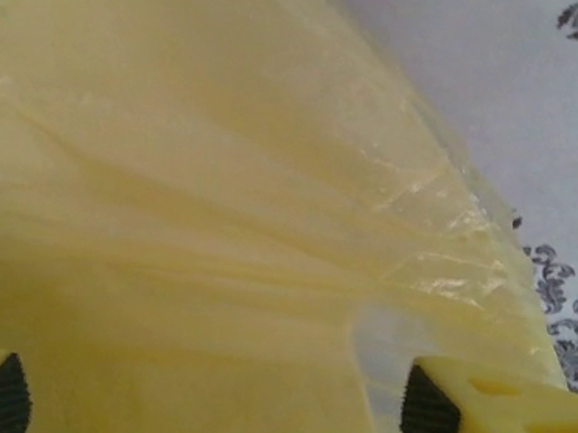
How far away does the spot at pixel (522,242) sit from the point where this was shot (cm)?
29.5 cm.
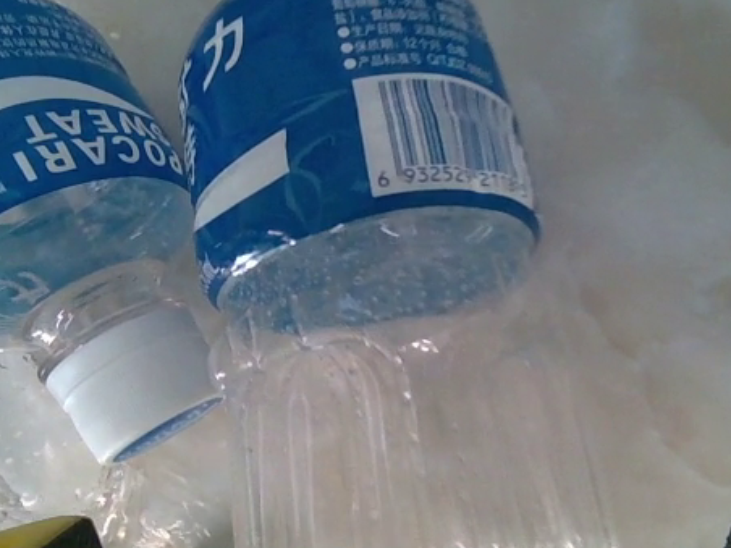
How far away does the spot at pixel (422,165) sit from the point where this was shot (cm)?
8.9 cm.
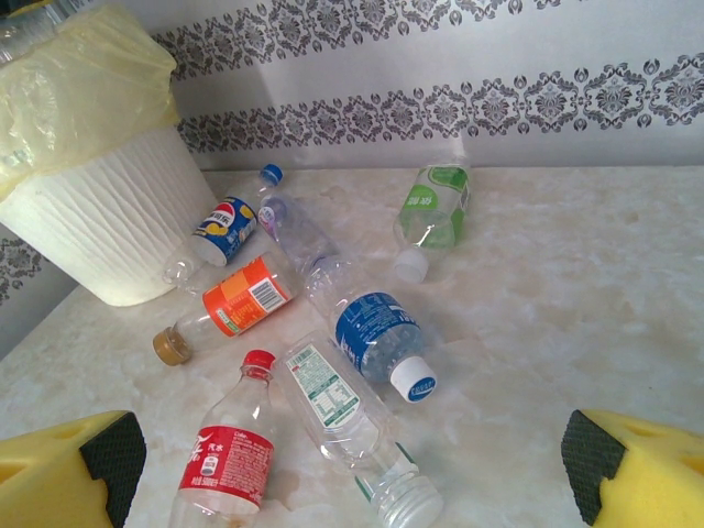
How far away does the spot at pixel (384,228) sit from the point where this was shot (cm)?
52.7 cm.
